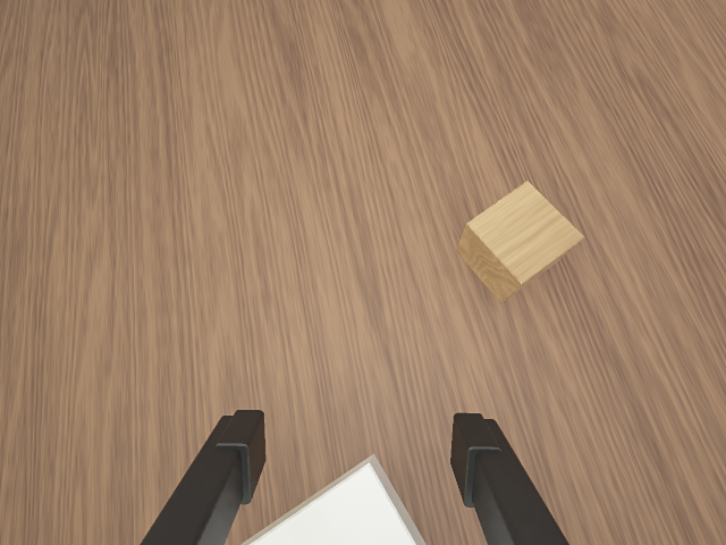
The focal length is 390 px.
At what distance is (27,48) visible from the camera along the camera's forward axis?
0.268m

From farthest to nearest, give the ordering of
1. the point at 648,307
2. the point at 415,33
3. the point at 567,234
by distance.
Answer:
the point at 415,33 > the point at 648,307 > the point at 567,234

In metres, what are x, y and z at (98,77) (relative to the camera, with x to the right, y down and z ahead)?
(-0.172, -0.126, 0.253)

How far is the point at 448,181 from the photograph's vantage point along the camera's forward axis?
20.7 cm

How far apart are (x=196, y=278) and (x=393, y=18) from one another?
0.651ft

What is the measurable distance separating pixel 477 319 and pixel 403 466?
73 millimetres

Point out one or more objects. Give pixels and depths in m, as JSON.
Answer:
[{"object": "cube", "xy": [516, 241], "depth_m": 0.158}]

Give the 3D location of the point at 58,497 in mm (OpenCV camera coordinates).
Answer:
(-137, 101, 176)

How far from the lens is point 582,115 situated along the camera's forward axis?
0.695ft

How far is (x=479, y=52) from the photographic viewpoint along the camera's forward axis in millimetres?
231

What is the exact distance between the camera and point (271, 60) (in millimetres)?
244

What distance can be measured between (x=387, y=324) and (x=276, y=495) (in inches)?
3.48

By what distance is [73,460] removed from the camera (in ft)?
0.591

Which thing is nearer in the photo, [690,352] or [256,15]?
[690,352]

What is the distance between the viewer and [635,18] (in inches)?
8.99

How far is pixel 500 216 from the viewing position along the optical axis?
0.162 meters

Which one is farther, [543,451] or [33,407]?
[33,407]

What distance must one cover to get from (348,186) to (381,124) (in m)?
0.043
